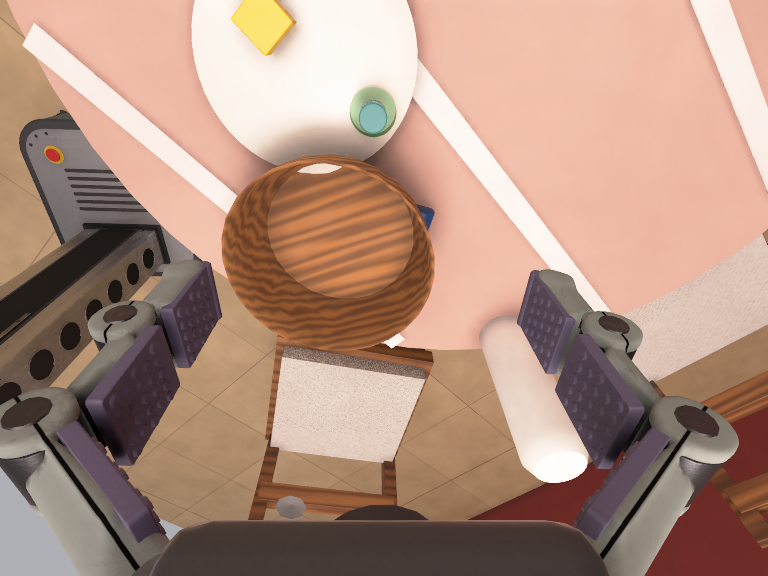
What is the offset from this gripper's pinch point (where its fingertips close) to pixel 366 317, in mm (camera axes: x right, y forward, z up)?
(-25, 517, -47)

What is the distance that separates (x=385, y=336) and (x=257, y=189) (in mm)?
277

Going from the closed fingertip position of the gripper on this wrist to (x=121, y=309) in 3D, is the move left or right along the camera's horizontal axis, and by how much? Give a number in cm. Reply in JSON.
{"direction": "left", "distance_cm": 6.5}

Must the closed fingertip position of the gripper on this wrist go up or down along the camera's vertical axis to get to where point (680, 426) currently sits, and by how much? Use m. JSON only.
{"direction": "down", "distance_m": 0.027}

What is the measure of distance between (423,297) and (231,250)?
0.908 feet

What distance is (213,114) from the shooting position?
1.804 feet

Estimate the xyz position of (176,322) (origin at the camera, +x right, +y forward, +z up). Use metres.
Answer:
(-0.057, 0.110, -0.010)

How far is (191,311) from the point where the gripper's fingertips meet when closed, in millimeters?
58

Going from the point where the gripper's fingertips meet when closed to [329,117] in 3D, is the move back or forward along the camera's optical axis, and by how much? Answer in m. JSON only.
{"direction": "forward", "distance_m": 0.390}

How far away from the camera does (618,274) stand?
2.308ft

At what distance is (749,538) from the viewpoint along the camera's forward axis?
164.8 centimetres

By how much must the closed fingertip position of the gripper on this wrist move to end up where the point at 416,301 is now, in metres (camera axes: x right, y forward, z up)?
(0.052, 0.447, -0.019)

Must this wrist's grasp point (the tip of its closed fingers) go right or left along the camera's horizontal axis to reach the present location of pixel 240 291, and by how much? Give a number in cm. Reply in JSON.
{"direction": "left", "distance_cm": 20.4}

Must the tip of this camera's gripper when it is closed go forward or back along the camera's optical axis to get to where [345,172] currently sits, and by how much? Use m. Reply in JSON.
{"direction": "forward", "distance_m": 0.438}

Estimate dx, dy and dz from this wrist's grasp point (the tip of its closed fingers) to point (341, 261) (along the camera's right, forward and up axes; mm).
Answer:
(-66, 514, 45)

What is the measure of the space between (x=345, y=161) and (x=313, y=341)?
282 millimetres

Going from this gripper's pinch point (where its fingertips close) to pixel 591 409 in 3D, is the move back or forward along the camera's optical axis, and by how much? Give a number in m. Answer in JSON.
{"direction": "back", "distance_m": 0.040}

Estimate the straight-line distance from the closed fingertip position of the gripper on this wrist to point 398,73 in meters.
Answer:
0.457

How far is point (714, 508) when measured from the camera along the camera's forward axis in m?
1.781

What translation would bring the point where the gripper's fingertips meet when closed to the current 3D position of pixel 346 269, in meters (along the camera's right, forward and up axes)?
(-0.058, 0.521, 0.032)
